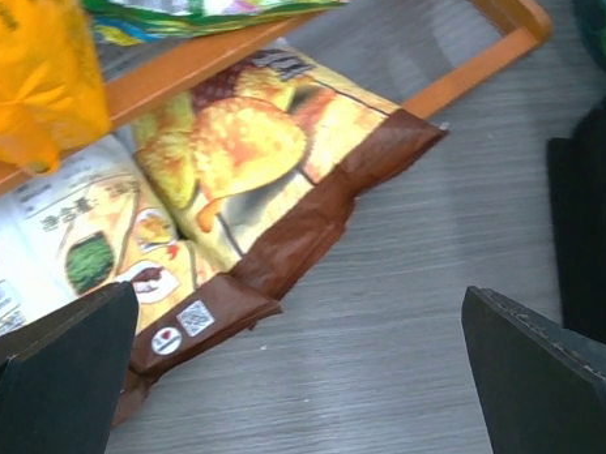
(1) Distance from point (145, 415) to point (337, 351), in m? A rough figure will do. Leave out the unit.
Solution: 0.13
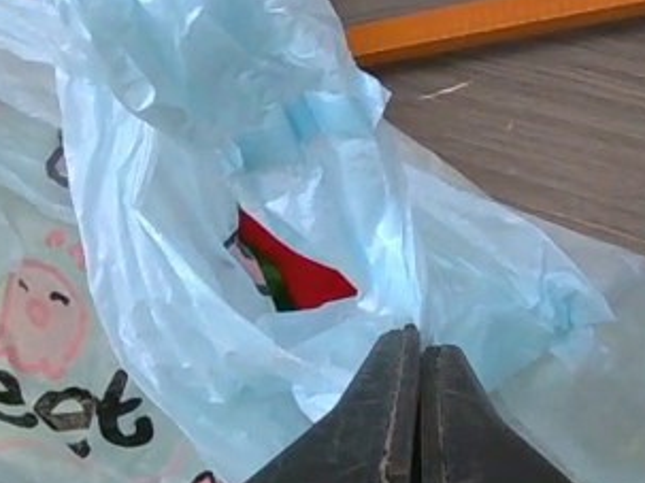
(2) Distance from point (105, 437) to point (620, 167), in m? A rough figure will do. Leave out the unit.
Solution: 0.22
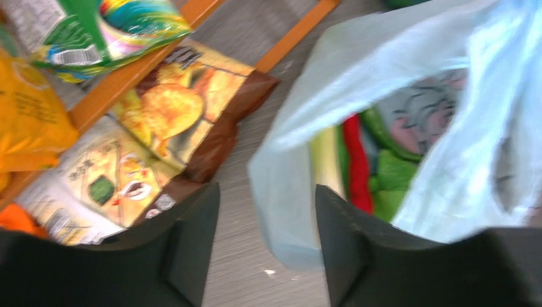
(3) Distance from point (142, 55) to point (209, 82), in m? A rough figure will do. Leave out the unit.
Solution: 0.08
